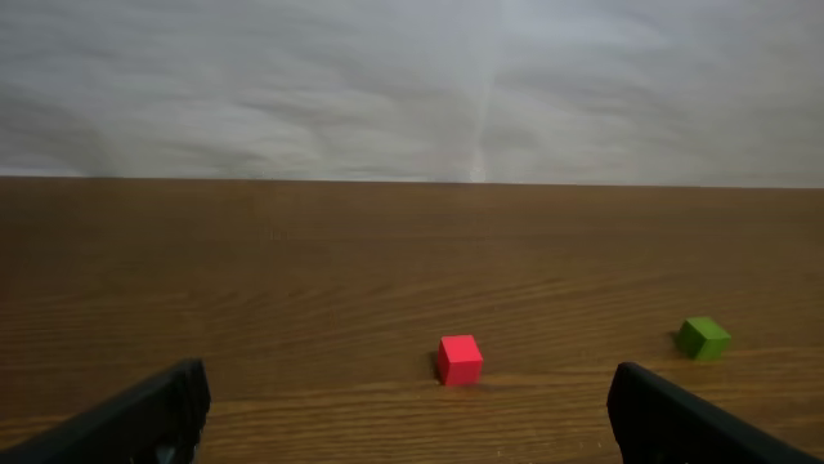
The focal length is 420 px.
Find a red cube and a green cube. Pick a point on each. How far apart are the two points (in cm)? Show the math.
Red cube: pixel (458, 358), depth ≈ 31.0 cm
Green cube: pixel (702, 338), depth ≈ 36.0 cm
Gap in the image plane ≈ 21.9 cm
Depth gap = 36.0 - 31.0 = 5.0 cm
Total distance = √(gap in the image plane² + depth gap²) = √(21.9² + 5.0²) = 22.5 cm
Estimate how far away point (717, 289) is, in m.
0.473
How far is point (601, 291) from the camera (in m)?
0.446
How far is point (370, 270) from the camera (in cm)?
44.1
